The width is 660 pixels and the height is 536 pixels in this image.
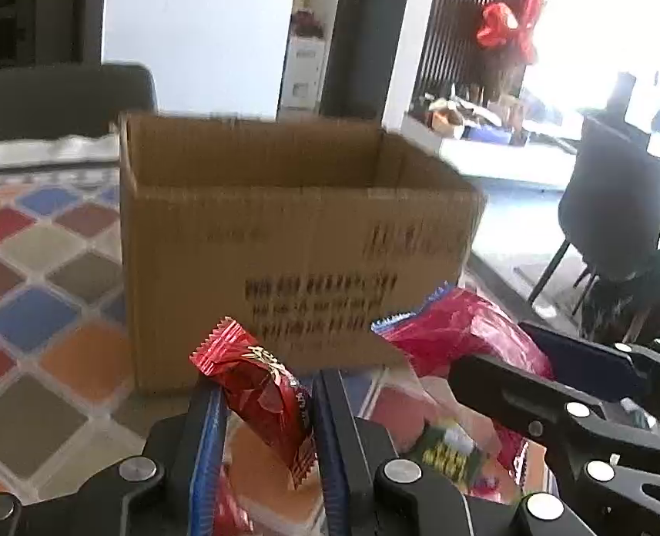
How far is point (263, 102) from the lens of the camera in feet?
4.993

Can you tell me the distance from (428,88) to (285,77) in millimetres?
1387

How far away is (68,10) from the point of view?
1159 mm

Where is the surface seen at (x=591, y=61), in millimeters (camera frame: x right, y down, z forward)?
(2008, -1500, 2920)

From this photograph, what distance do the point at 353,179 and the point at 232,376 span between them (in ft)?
1.094

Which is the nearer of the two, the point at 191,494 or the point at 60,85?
the point at 191,494

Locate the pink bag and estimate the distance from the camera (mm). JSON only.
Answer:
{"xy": [460, 336], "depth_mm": 153}

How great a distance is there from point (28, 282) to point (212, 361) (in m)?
0.343

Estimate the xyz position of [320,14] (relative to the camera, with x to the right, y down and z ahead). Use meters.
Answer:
(-0.024, -2.058, 3.474)

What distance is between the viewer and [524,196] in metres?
2.988

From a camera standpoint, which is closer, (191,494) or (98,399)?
(191,494)

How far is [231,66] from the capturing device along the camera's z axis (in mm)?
1402

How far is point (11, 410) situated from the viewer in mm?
252

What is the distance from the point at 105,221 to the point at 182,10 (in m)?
1.070

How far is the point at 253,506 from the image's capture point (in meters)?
0.249

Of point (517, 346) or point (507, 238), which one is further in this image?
point (507, 238)

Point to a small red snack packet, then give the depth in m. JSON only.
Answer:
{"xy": [267, 393], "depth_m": 0.108}

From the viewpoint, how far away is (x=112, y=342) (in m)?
0.330

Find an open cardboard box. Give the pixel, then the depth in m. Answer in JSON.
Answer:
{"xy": [298, 239], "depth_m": 0.259}

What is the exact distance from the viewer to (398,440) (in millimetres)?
312
